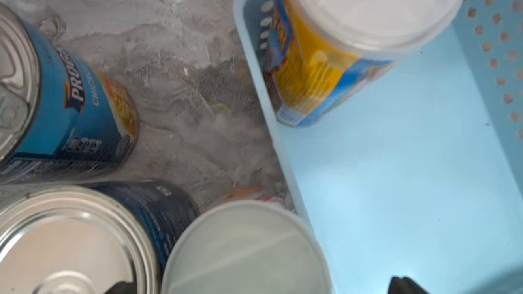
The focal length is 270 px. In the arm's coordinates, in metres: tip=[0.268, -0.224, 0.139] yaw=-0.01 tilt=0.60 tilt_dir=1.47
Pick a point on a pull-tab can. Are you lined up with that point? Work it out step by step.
Pull-tab can: pixel (4, 110)
Where the gripper would land if lowered vertically: (262, 287)
Gap right in the image ~ -0.112 m
Gap up in the image ~ 0.065 m
Image right, in the arm's axes = (cos(yaw), sin(yaw)) = (cos(-0.01), sin(-0.01)) = (1.000, -0.010)
Image up, in the arm's axes = (-sin(yaw), cos(yaw)) = (0.010, 1.000)
Move = gap right * image right + gap up * image up = -0.112 * (1.000, -0.010) + 0.065 * (0.010, 1.000) = (-0.111, 0.066) m
New position = tip + move = (0.268, -0.224) + (-0.111, 0.066) = (0.157, -0.158) m
Length of the move = sqrt((-0.111)**2 + 0.066**2) = 0.129 m
Lined up (within 0.02 m)? 0.129 >= 0.02, so no
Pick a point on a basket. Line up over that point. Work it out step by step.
Basket: pixel (468, 180)
Where the gripper would land if lowered vertically: (262, 287)
Gap right in the image ~ 0.188 m
Gap up in the image ~ 0.031 m
Image right, in the arm's axes = (cos(yaw), sin(yaw)) = (cos(-0.01), sin(-0.01)) = (1.000, -0.010)
Image up, in the arm's axes = (-sin(yaw), cos(yaw)) = (0.010, 1.000)
Move = gap right * image right + gap up * image up = 0.188 * (1.000, -0.010) + 0.031 * (0.010, 1.000) = (0.188, 0.029) m
New position = tip + move = (0.268, -0.224) + (0.188, 0.029) = (0.456, -0.195) m
Length of the move = sqrt(0.188**2 + 0.029**2) = 0.190 m
Lined up before the move (within 0.02 m)? 0.190 >= 0.02, so no
